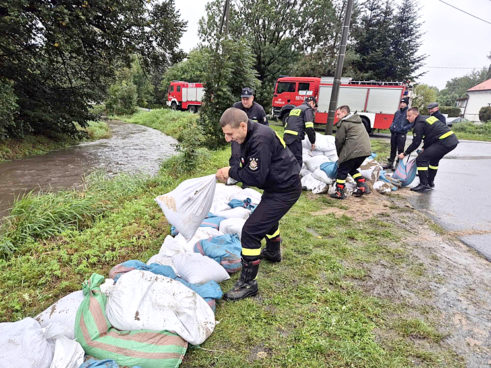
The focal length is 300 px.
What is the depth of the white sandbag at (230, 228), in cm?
345.3
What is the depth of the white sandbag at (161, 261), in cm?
273.4
